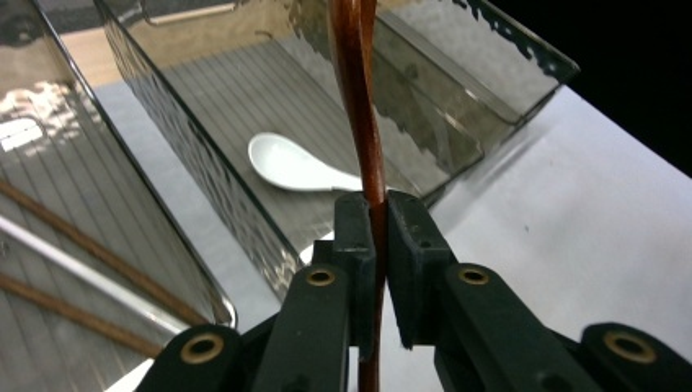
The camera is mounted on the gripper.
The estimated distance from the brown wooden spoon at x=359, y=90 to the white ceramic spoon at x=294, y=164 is 19 cm.
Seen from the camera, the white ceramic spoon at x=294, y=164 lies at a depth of 27 cm.
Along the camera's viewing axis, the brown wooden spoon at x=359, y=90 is 8 cm out.
